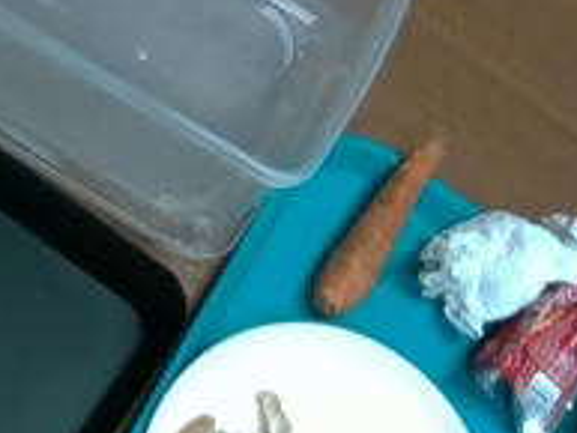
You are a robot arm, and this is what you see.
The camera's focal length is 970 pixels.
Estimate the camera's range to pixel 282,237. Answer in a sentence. I'd say 0.549 m.
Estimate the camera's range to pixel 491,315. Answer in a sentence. I'd say 0.555 m.
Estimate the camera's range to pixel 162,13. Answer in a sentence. I'd say 0.569 m.
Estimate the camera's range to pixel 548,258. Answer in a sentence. I'd say 0.563 m.
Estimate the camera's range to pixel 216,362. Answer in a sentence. I'd say 0.491 m.
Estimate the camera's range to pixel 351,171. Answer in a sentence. I'd say 0.580 m.
